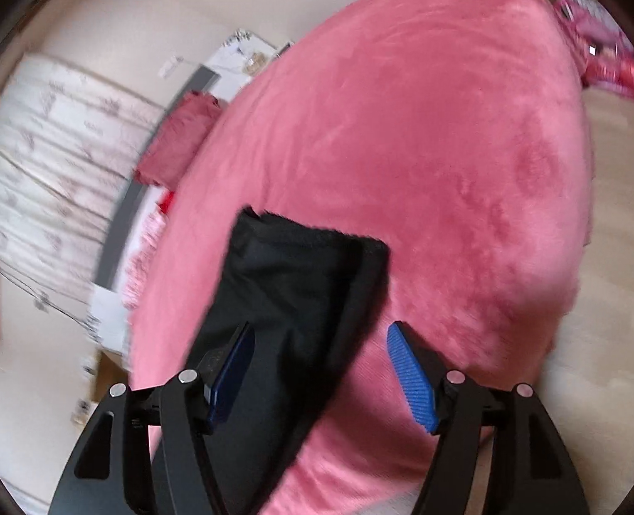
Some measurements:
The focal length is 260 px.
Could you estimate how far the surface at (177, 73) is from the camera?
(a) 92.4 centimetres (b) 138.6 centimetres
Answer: (b) 138.6 centimetres
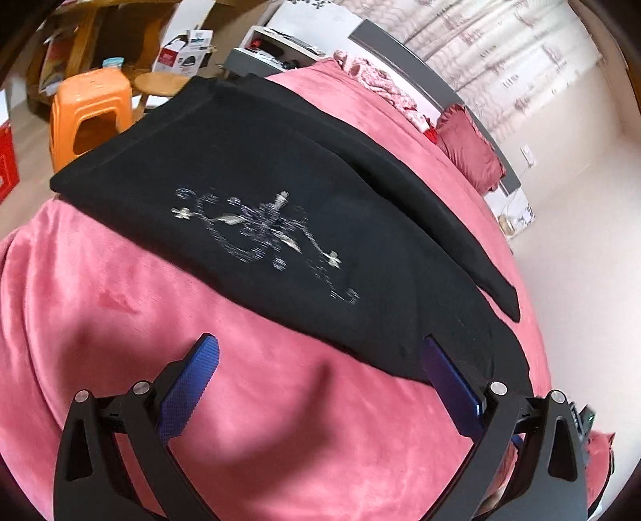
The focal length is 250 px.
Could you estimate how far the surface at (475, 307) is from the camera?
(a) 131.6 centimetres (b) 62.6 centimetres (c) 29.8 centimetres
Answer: (c) 29.8 centimetres
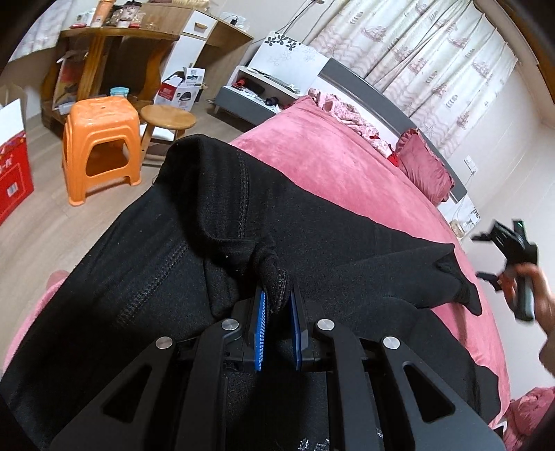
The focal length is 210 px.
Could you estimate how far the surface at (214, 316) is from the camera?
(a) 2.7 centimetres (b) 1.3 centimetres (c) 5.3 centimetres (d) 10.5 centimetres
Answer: (d) 10.5 centimetres
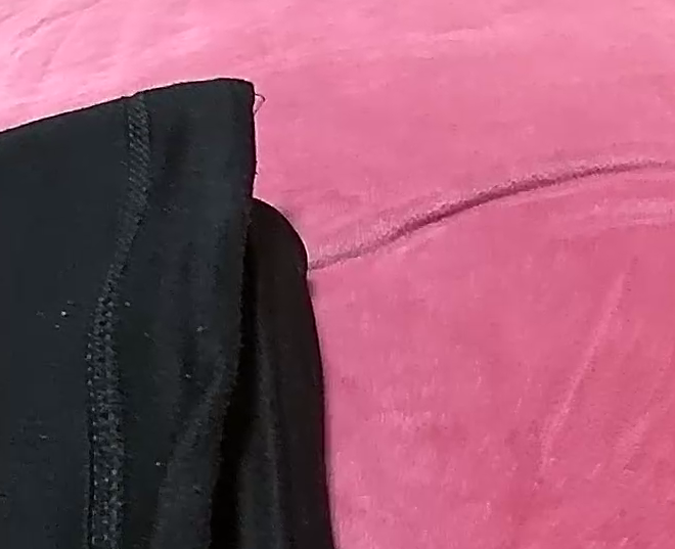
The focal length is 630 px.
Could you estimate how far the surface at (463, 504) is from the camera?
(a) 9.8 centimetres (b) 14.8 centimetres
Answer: (b) 14.8 centimetres
